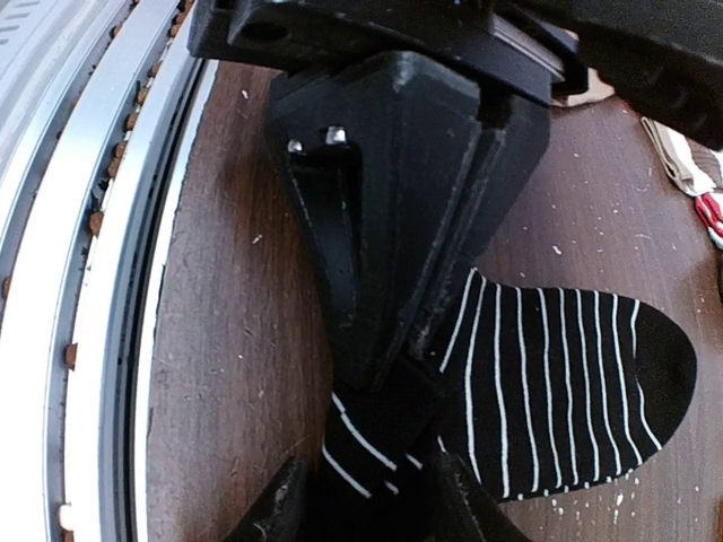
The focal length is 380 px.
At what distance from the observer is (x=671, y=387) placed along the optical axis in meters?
0.129

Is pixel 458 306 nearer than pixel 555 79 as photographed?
No

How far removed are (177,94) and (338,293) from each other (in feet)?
0.339

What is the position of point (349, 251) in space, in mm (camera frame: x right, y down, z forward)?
(-5, -5, 105)

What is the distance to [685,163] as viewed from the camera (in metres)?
0.242

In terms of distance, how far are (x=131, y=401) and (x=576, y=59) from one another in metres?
0.155

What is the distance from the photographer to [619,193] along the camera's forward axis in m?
0.196

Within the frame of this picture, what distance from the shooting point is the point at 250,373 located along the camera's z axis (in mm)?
103

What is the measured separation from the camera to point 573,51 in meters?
0.080

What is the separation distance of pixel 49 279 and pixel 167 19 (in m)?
0.129

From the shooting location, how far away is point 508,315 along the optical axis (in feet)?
0.433

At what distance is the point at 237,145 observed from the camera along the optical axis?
0.416 ft

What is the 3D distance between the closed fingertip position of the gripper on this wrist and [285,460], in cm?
2.5

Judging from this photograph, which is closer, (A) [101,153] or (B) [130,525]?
(B) [130,525]

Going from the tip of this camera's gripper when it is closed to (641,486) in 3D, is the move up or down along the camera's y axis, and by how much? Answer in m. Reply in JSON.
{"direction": "down", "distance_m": 0.050}

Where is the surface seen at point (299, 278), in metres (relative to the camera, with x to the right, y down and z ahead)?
(-0.021, 0.003, 0.117)

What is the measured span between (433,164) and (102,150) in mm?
115

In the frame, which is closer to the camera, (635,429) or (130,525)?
(130,525)

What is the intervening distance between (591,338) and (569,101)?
0.148 meters

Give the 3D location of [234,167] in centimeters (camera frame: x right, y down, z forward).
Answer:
(-4.5, -3.4, 12.3)

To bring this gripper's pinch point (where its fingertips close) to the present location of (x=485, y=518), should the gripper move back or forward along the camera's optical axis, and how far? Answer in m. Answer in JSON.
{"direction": "back", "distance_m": 0.028}

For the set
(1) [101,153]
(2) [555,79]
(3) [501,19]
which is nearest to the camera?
(3) [501,19]

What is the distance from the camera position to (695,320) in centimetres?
18.7

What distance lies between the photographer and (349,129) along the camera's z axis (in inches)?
2.80

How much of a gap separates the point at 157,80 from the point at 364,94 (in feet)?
0.367

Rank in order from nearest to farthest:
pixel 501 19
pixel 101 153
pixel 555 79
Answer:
pixel 501 19, pixel 555 79, pixel 101 153

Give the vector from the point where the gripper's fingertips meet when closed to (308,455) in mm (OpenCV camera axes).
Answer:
(-18, -1, 8)
